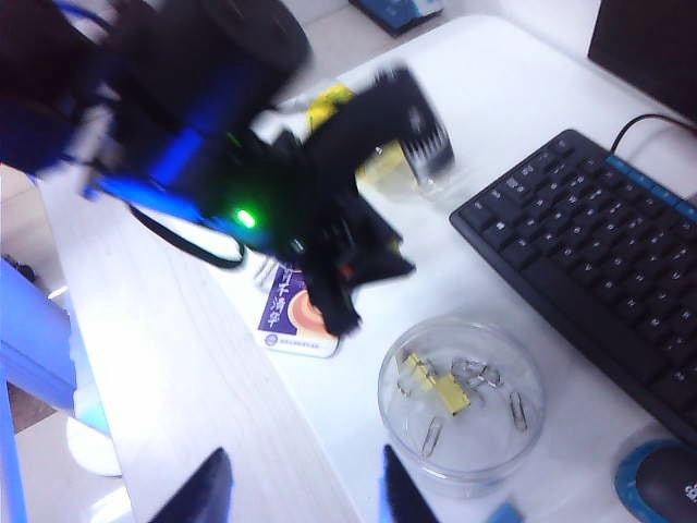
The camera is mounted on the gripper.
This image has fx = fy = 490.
i need the depth for the mouse
11.0 inches.

Which way, and how far, should the hand shift sideways to be centered on the mouse?
Right 7.0 inches.

